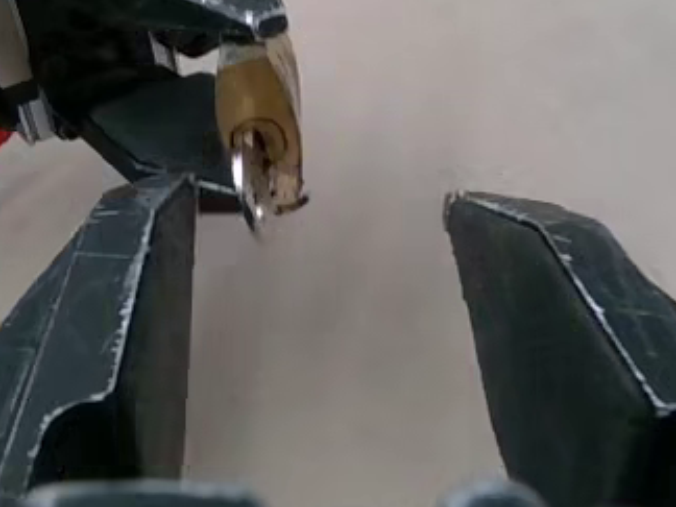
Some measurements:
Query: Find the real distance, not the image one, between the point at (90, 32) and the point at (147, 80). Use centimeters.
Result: I'd say 2.0 cm.
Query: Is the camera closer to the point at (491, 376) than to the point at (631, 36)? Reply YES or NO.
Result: YES.
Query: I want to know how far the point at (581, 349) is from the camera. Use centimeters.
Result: Its depth is about 7.2 cm.
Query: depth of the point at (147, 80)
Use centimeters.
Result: I'd say 17.9 cm.
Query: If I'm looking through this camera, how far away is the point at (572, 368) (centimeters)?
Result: Roughly 7.4 cm.
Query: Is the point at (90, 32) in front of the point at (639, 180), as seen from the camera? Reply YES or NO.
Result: YES.
